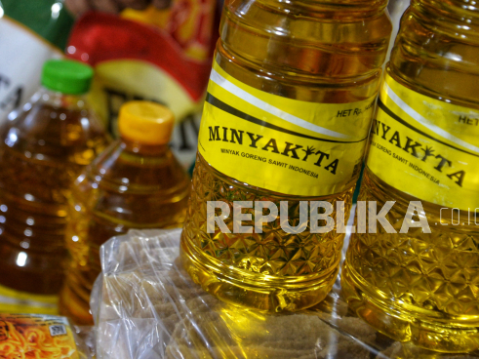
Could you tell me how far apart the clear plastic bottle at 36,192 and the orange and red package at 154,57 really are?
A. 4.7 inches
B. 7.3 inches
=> A
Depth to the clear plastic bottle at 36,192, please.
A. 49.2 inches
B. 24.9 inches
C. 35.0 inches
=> B
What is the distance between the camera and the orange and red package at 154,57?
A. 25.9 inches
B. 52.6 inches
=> A
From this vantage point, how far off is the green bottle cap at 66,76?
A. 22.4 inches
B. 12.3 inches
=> A
